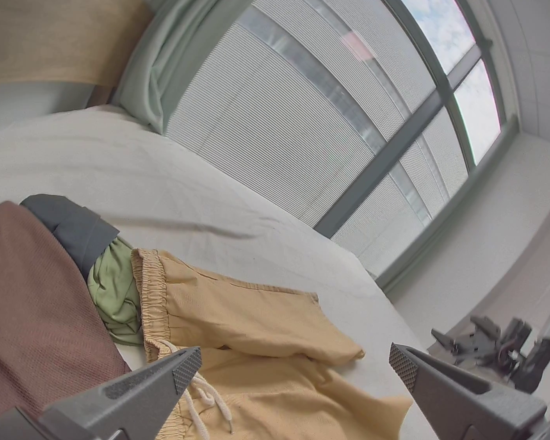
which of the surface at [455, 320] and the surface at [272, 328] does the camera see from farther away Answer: surface at [455, 320]
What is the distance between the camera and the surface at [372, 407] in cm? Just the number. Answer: 23
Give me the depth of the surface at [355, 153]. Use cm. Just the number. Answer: 139
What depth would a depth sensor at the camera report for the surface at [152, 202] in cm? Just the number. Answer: 43
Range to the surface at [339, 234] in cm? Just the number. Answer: 156
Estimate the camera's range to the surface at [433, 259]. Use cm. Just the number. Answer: 166
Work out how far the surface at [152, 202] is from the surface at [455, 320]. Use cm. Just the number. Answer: 229
